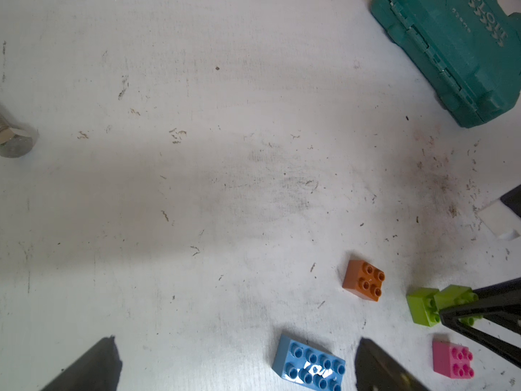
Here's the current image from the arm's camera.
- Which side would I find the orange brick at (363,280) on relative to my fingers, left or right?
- right
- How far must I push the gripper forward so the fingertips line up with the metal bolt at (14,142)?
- 12.9 centimetres
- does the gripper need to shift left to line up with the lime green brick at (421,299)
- no
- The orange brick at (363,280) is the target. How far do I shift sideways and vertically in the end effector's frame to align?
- 13.3 centimetres to the right, then 8.2 centimetres down
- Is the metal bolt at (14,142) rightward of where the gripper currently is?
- no
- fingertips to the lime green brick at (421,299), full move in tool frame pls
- 21.3 centimetres to the right, then 11.8 centimetres down, then 14.2 centimetres forward
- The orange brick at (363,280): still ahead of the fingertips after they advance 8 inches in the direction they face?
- no
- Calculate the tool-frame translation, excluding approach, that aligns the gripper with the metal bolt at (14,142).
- 17.4 centimetres to the left, then 5.1 centimetres up
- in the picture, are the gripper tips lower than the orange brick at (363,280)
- yes
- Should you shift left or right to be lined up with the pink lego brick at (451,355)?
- right
